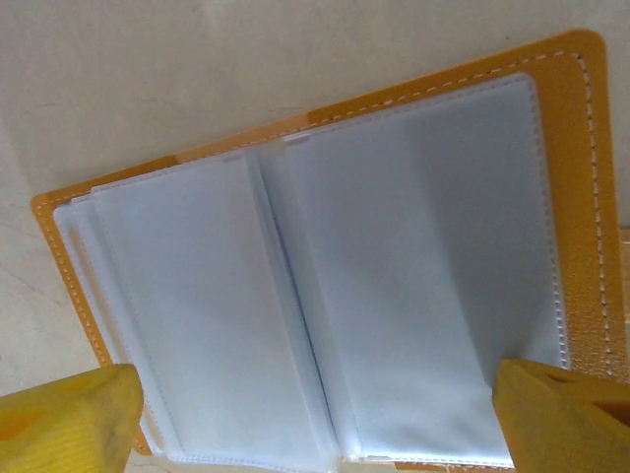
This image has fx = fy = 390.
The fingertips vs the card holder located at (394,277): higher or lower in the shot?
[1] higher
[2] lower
2
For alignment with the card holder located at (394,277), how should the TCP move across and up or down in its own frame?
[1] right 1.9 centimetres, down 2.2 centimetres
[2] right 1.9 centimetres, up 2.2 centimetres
2
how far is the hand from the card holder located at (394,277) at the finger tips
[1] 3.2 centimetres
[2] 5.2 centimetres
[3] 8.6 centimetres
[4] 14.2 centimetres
1
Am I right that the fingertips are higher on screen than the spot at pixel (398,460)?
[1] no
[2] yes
2
